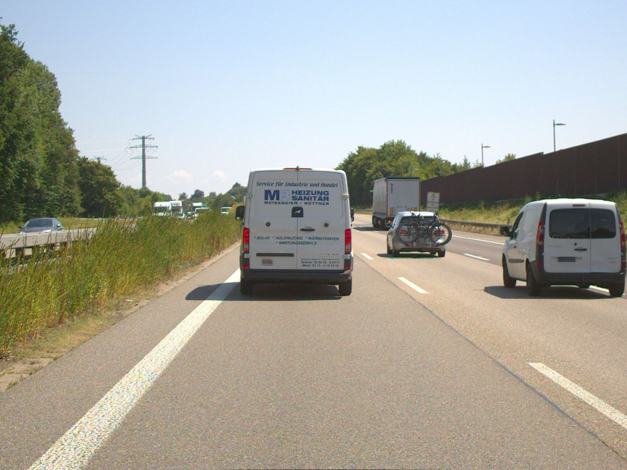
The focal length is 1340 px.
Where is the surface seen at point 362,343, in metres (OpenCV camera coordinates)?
(0.57, 1.24, 15.48)

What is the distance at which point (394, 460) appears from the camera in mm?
8239

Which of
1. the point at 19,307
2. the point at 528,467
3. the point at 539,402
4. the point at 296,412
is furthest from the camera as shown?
the point at 19,307

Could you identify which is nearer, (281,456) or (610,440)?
(281,456)

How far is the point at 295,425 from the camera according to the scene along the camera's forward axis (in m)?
9.61

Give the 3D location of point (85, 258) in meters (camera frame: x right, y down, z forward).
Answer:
(-3.37, 0.34, 19.89)

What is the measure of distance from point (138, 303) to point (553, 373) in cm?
1053

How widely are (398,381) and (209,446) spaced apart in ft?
12.1

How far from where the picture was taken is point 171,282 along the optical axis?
92.2 feet

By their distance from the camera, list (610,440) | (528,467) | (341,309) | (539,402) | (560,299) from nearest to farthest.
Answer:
1. (528,467)
2. (610,440)
3. (539,402)
4. (341,309)
5. (560,299)

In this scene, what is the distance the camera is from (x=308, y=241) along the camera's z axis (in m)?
22.3

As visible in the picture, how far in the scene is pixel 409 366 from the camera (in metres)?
13.4

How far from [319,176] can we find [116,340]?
289 inches

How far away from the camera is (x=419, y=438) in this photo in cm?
903

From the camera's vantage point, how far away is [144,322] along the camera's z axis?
1828 cm

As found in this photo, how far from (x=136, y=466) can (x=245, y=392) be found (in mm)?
3352

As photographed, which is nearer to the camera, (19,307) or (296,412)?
(296,412)

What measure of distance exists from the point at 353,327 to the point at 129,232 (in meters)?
7.66

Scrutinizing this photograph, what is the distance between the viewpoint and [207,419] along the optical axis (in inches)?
385

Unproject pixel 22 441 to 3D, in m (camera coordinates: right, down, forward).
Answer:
(-1.92, 1.35, 8.86)

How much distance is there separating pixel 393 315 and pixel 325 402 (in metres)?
8.94

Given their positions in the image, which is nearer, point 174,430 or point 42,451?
point 42,451

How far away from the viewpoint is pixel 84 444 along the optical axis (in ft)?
28.5
